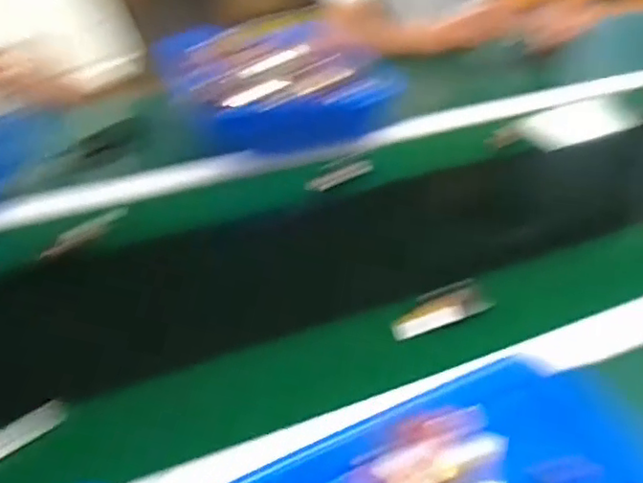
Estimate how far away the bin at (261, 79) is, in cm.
94.7
